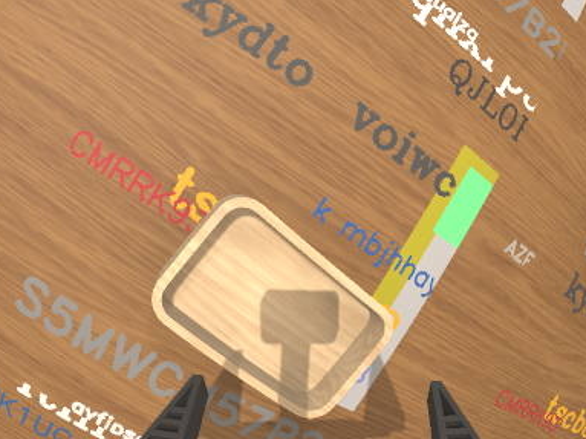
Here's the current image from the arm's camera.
range the tray at (270,308) to the spot at (533,257) (mm) = 194
depth to the tray at (270,308) (mm) = 267
measured distance the spot at (516,338) to the spot at (51,202) (mm) = 325
depth of the spot at (374,349) (mm) = 256
camera range to the spot at (179,172) (mm) = 251
sensor-to-spot at (583,349) distance (mm) = 331
the spot at (51,202) depth value (mm) = 237
